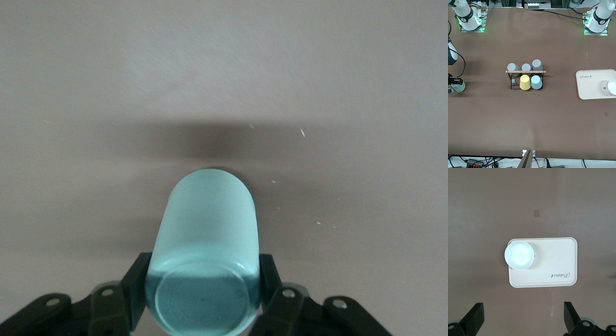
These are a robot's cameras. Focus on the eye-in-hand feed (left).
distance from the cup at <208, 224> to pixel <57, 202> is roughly 15 cm
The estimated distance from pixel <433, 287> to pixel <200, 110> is 27 cm.
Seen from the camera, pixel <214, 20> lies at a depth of 19 cm.
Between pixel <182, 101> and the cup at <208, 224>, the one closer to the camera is the cup at <208, 224>.
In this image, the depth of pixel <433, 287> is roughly 25 cm.
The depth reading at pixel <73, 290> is 25 cm.
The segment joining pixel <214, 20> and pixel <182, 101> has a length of 6 cm.
